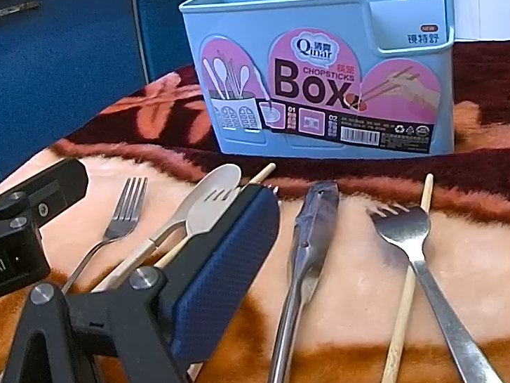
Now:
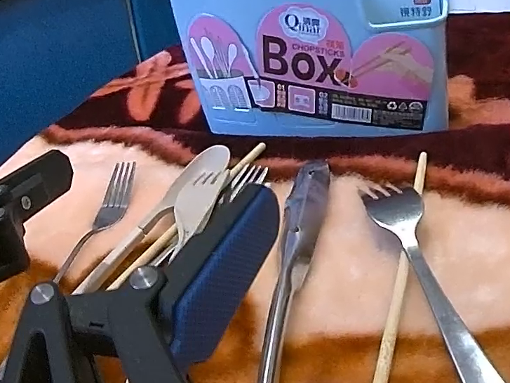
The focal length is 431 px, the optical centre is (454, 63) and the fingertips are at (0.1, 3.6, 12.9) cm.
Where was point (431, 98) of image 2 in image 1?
[438, 122]
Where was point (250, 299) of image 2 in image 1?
[259, 308]
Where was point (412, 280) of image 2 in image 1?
[418, 293]
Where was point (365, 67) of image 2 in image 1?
[374, 91]
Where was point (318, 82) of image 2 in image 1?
[328, 105]
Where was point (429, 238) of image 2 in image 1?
[435, 254]
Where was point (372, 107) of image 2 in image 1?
[380, 130]
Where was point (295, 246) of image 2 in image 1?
[305, 260]
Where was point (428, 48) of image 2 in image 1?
[435, 74]
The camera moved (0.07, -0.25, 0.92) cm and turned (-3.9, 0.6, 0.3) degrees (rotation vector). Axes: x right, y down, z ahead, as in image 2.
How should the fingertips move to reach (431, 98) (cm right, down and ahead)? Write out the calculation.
Same point in image 1: (438, 122)
Lens distortion: small
Without the rotation = (438, 122) rotated by (3.9, -0.6, -0.3) degrees = (434, 92)
Disparity in y = 92 - 98 = -6 px, too small to triangulate
Estimated depth: about 27.4 cm
Right of the camera = (x - centre x) * depth / focal length = (431 - 454) * 27.4 / 431 = -1.5 cm
Down from the camera = (y - centre y) * depth / focal length = (98 - 63) * 27.4 / 431 = 2.2 cm
From the fingertips = (right, down, depth) - fingertips = (-1.5, 2.2, 27.4) - (0.1, 3.6, 12.9) = (-1.6, -1.4, 14.5) cm
If I closed now, would that point be between the fingertips? no
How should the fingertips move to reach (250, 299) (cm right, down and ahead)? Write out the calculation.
Same point in image 1: (259, 308)
Lens distortion: too large to triangulate
Estimated depth: about 14.4 cm
Right of the camera: about -8.5 cm
Down from the camera: about 9.7 cm
From the fingertips = (right, down, depth) - fingertips = (-8.5, 9.7, 14.4) - (0.1, 3.6, 12.9) = (-8.6, 6.1, 1.5) cm
If I closed now, would that point be between the fingertips? no
